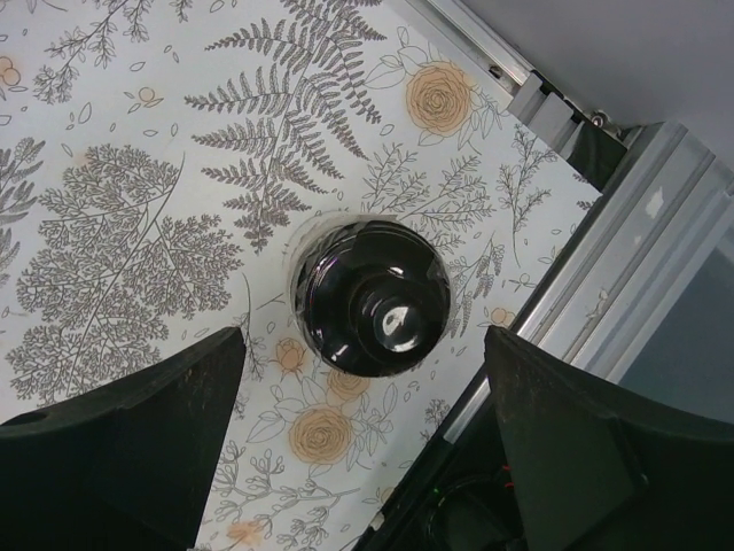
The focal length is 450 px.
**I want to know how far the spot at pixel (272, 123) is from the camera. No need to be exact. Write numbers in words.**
Twenty-five centimetres

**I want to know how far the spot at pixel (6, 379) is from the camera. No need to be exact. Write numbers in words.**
Twenty-four centimetres

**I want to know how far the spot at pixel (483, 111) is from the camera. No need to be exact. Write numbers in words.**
Twenty-seven centimetres

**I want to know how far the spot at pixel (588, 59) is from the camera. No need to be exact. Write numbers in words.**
Twenty-seven centimetres

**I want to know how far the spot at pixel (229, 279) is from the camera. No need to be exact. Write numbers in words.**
Twenty-six centimetres

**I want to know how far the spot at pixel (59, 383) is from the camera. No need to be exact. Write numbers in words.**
Twenty-five centimetres

